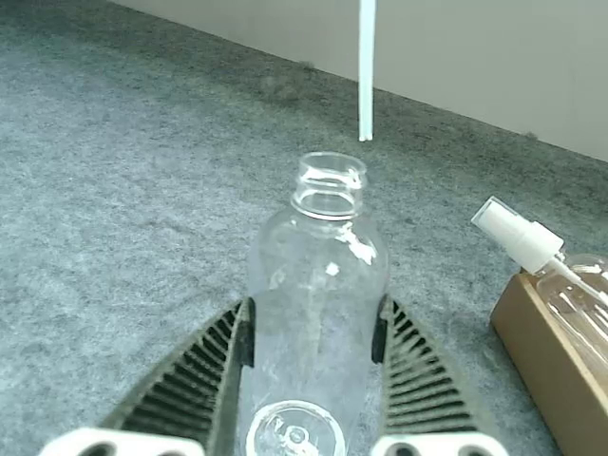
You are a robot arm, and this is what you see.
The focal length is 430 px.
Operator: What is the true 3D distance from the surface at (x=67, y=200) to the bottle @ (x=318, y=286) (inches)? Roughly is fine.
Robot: roughly 10 in
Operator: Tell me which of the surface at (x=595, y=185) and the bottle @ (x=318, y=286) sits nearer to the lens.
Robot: the bottle @ (x=318, y=286)
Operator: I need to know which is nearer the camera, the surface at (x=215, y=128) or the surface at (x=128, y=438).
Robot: the surface at (x=128, y=438)
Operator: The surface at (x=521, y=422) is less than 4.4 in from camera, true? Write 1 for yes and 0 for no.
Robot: 0
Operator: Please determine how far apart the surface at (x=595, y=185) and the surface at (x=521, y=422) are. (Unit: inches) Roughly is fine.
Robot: roughly 10 in
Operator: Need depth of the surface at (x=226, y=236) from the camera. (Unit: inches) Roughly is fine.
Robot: roughly 11 in
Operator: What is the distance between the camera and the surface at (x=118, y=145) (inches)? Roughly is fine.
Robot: roughly 13 in
